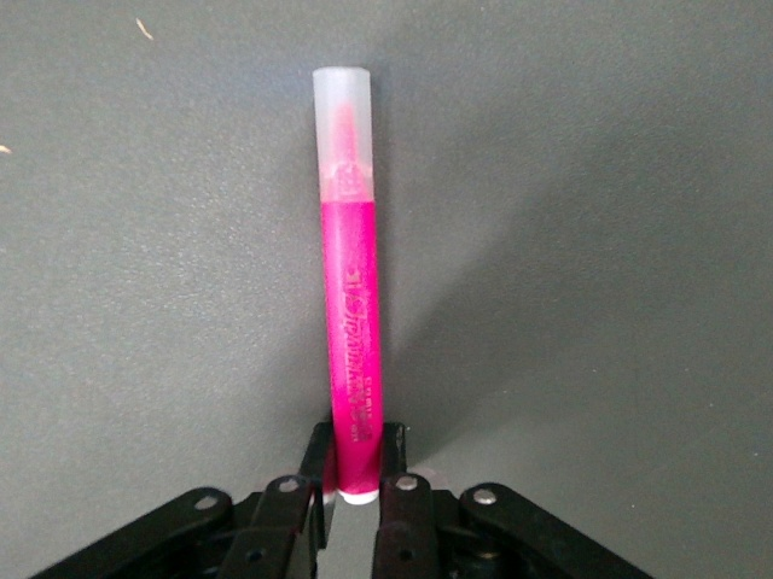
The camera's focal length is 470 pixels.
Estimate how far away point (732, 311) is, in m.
0.16
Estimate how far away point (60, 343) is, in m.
0.15
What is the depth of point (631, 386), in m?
0.16
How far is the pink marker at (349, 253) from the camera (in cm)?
13.8
